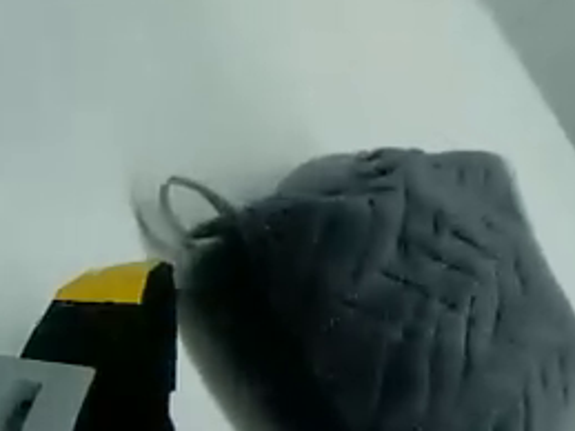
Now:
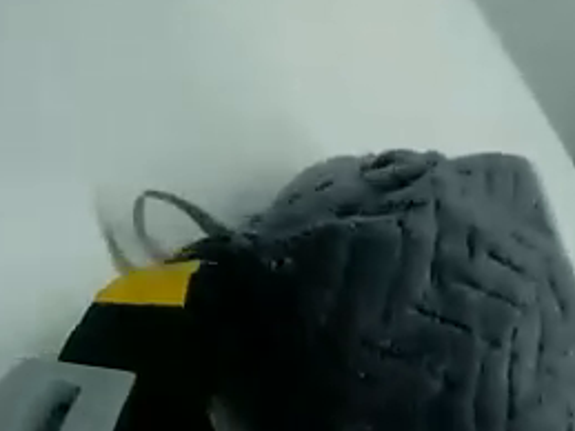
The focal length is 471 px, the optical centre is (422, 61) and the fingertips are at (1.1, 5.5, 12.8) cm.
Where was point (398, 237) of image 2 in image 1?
[367, 214]
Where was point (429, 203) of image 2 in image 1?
[399, 188]
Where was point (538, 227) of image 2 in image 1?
[508, 214]
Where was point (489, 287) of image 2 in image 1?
[450, 260]
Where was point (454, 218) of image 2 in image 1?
[421, 202]
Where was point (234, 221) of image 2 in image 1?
[242, 202]
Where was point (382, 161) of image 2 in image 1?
[372, 156]
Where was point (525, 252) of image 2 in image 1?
[492, 234]
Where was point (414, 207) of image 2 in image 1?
[384, 191]
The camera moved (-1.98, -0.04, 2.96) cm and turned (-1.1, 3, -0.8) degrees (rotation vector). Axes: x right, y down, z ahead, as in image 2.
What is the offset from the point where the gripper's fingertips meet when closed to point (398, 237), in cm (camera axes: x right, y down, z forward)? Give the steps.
In image 1: (367, 214)
Lens distortion: small
Without the rotation = (367, 214) rotated by (1.1, -3, 0.8) degrees = (340, 204)
Disparity in x = 340 - 398 = -58 px
Pixels from centre = 340 - 422 = -82 px
Depth = (focal length * move right - pixels from centre * move ahead) / disparity = (471 * (-1.98) - (-82) * 2.96) / (-58) = (-932.58 - (-242.72)) / (-58) = -689.86 / (-58) = 11.9 cm
Right of the camera ≈ -0.6 cm
Down from the camera ≈ 4.7 cm
From the fingertips = (right, down, depth) - fingertips = (-0.6, 4.7, 11.9) - (1.1, 5.5, 12.8) = (-1.7, -0.8, -0.9) cm
Between the fingers? yes
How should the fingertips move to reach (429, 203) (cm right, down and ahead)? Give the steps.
In image 1: (399, 188)
Lens distortion: small
Without the rotation = (399, 188) rotated by (1.1, -3, 0.8) degrees = (373, 178)
Disparity in x = 373 - 429 = -56 px
Pixels from centre = 373 - 422 = -49 px
Depth = (focal length * move right - pixels from centre * move ahead) / disparity = (471 * (-1.98) - (-49) * 2.96) / (-56) = (-932.58 - (-145.04)) / (-56) = -787.54 / (-56) = 14.1 cm
Right of the camera = (x - centre x) * depth / focal length = (429 - 422) * 14.1 / 471 = 0.2 cm
Down from the camera = (y - centre y) * depth / focal length = (203 - 61) * 14.1 / 471 = 4.3 cm
From the fingertips = (right, down, depth) - fingertips = (0.2, 4.3, 14.1) - (1.1, 5.5, 12.8) = (-0.9, -1.2, 1.3) cm
Between the fingers? maybe
